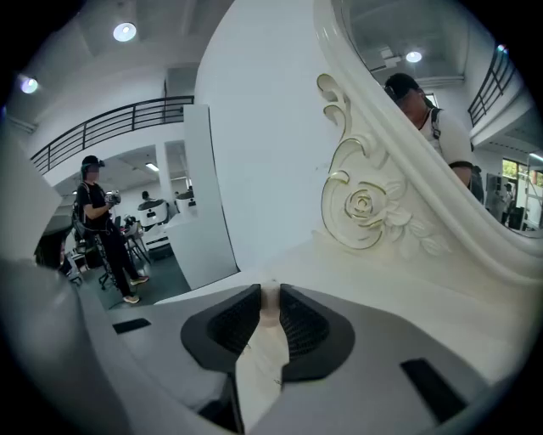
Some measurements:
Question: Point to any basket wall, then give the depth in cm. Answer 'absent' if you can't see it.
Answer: absent

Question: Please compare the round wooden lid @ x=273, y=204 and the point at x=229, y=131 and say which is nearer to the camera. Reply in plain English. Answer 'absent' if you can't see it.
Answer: absent

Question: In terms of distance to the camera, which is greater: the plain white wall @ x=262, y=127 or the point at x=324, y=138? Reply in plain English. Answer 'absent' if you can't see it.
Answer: Probably the plain white wall @ x=262, y=127.

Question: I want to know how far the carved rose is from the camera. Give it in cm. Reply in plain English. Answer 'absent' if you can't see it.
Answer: It's 16.2cm away.

